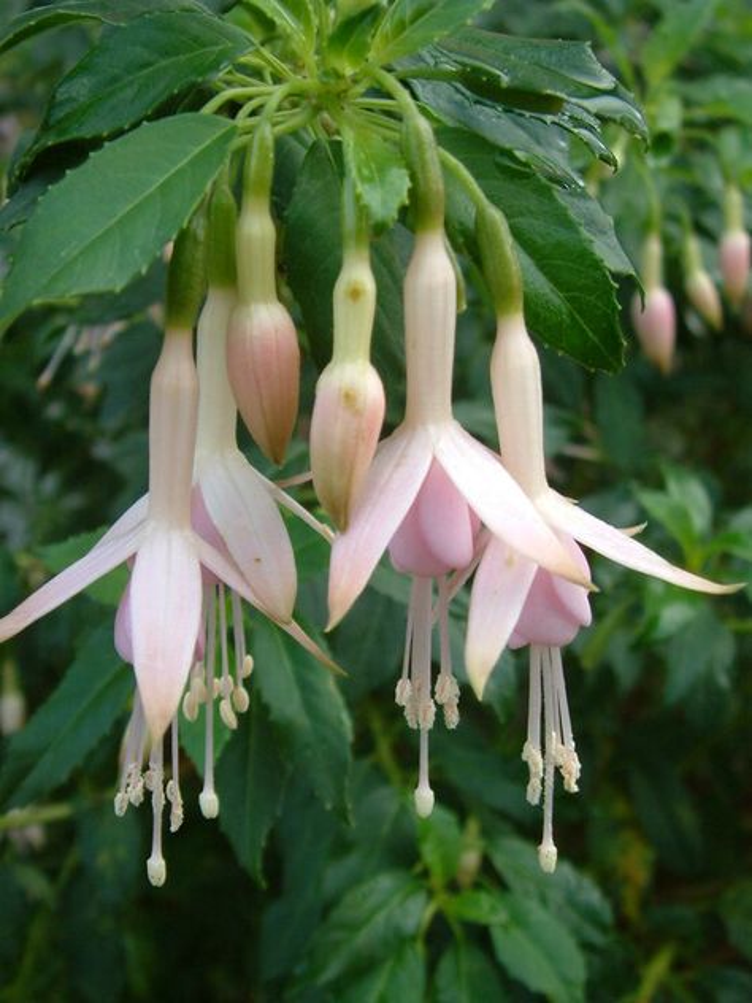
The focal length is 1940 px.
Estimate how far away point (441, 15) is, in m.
0.252
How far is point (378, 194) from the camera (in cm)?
22.7
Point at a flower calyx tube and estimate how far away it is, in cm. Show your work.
Location: (349, 378)
Edges: (340, 527), (349, 184)
Size in pixels = √((349 − 340)² + (527 − 184)²) = 343 px
Real size ≈ 4.0 cm
Depth = focal length × real size ÷ size in pixels = 1940 × 4.0 ÷ 343 = 22.6 cm
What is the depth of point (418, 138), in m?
0.234
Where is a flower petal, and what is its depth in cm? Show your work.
Location: (164, 619)
Edges: (157, 738), (168, 527)
Size in pixels = √((168 − 157)² + (738 − 527)²) = 211 px
Real size ≈ 2.5 cm
Depth = focal length × real size ÷ size in pixels = 1940 × 2.5 ÷ 211 = 23.0 cm
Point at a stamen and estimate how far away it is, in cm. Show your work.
Location: (208, 754)
Edges: (208, 818), (211, 586)
Size in pixels = √((211 − 208)² + (818 − 586)²) = 232 px
Real size ≈ 3.0 cm
Depth = focal length × real size ÷ size in pixels = 1940 × 3.0 ÷ 232 = 25.1 cm
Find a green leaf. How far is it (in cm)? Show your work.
Location: (548, 257)
Edges: (459, 130), (614, 368)
Size in pixels = √((614 − 459)² + (368 − 130)²) = 284 px
Real size ≈ 3.6 cm
Depth = focal length × real size ÷ size in pixels = 1940 × 3.6 ÷ 284 = 24.6 cm
